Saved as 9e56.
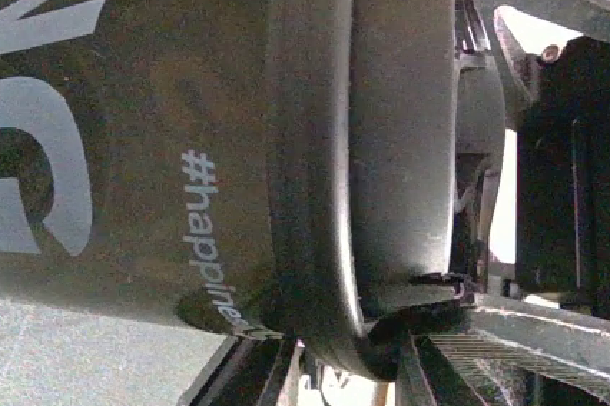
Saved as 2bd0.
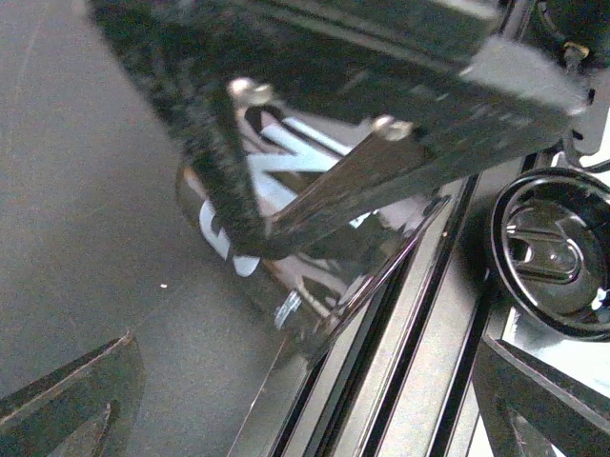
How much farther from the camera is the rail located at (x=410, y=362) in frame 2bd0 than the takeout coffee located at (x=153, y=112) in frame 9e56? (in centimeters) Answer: 10.1 cm
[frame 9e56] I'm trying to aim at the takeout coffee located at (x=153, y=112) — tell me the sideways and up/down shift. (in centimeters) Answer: left by 2.7 cm; up by 4.4 cm
